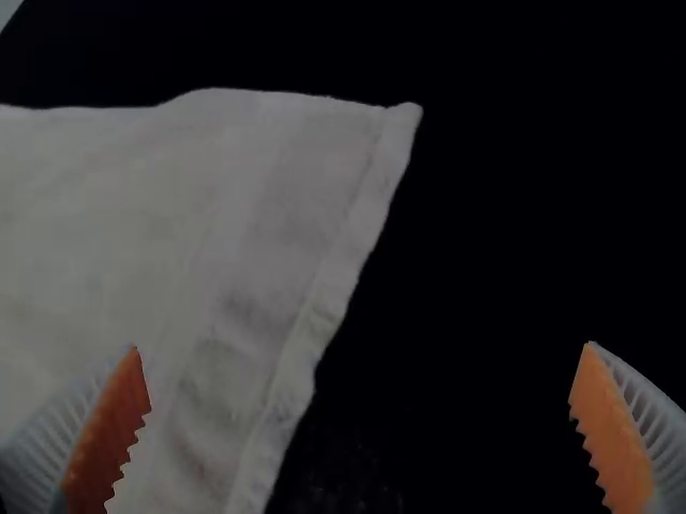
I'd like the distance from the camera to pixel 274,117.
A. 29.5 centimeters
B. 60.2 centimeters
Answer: A. 29.5 centimeters
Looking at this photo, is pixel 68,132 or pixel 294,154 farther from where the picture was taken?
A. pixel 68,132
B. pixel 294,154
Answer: A. pixel 68,132
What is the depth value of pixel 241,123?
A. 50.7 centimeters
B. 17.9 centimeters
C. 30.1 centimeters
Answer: C. 30.1 centimeters
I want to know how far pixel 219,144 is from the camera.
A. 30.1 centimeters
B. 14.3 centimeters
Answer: A. 30.1 centimeters
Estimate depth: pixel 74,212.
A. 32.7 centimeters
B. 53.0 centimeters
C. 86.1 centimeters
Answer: A. 32.7 centimeters
